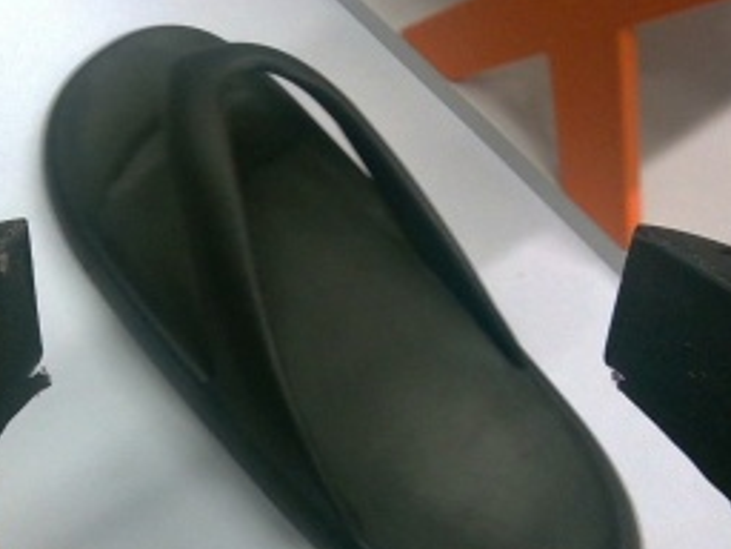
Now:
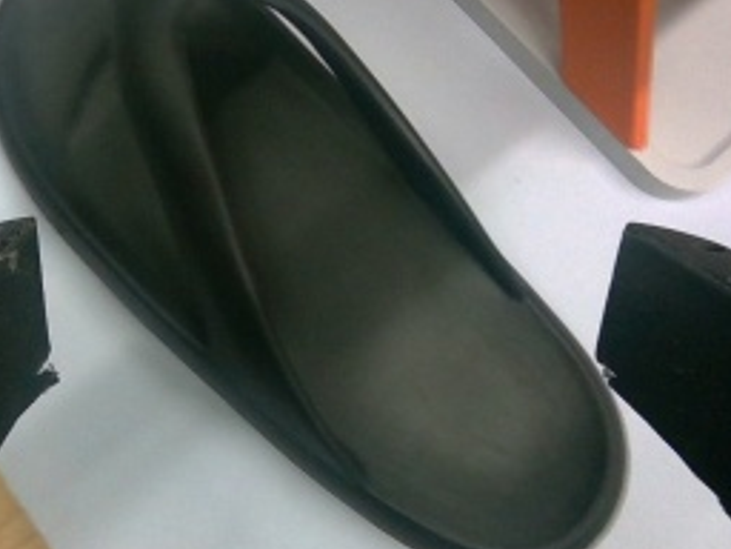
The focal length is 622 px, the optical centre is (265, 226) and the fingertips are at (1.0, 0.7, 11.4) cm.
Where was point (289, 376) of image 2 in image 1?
[291, 405]
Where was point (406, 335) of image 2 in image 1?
[413, 398]
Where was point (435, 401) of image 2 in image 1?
[437, 463]
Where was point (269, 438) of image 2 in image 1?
[267, 493]
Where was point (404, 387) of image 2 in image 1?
[408, 448]
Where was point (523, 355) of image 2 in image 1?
[527, 424]
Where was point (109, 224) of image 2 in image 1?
[136, 263]
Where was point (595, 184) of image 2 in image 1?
[595, 285]
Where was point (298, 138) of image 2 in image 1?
[317, 210]
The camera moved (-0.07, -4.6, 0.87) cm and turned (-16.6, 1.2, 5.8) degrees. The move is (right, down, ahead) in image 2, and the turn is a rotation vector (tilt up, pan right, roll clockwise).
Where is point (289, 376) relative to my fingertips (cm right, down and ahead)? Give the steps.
Same point in image 1: (291, 405)
Lens distortion: small
Corrected for the turn = (291, 405) rotated by (16.6, -1.2, -5.8) degrees = (285, 218)
Shift in y = 218 − 376 = -158 px
Pixels from centre = 218 − 226 = -8 px
Depth = (focal length × move down − pixels from centre × move ahead) ÷ shift = (622 × (-4.6) − (-8) × 0.87) ÷ (-158) = (-2861.2 − (-6.96)) ÷ (-158) = -2854.24 ÷ (-158) = 18.1 cm
Right of the camera = (x − centre x) × depth ÷ focal length = (289 − 265) × 18.1 ÷ 622 = 0.7 cm
Down from the camera = (y − centre y) × depth ÷ focal length = (376 − 226) × 18.1 ÷ 622 = 4.4 cm
From the fingertips = (right, down, depth) − fingertips = (0.7, 4.4, 18.1) − (1.0, 0.7, 11.4) = (-0.3, 3.7, 6.7) cm
Would closing now pinch that exact spot? no
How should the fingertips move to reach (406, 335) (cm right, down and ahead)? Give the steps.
Same point in image 1: (413, 398)
Lens distortion: small
Corrected for the turn = (413, 398) rotated by (16.6, -1.2, -5.8) degrees = (402, 199)
Shift in y = 199 − 335 = -136 px
Pixels from centre = 199 − 226 = -27 px
Depth = (focal length × move down − pixels from centre × move ahead) ÷ shift = (622 × (-4.6) − (-27) × 0.87) ÷ (-136) = (-2861.2 − (-23.49)) ÷ (-136) = -2837.71 ÷ (-136) = 20.9 cm
Right of the camera = (x − centre x) × depth ÷ focal length = (406 − 265) × 20.9 ÷ 622 = 4.7 cm
Down from the camera = (y − centre y) × depth ÷ focal length = (335 − 226) × 20.9 ÷ 622 = 3.7 cm
From the fingertips = (right, down, depth) − fingertips = (4.7, 3.7, 20.9) − (1.0, 0.7, 11.4) = (3.7, 3.0, 9.5) cm
Would closing now pinch that exact spot? no
